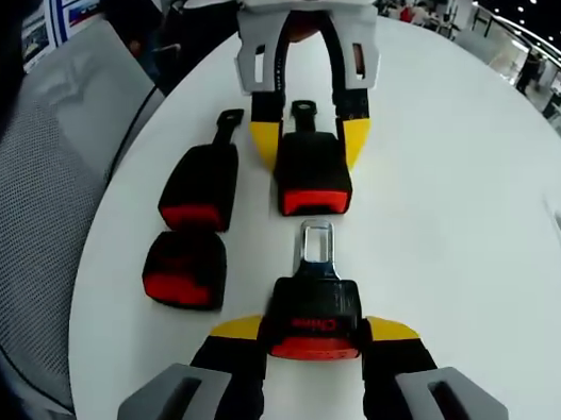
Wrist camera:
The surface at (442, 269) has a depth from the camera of 0.14m.
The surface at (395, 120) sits 0.24m from the camera.
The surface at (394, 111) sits 0.25m from the camera.
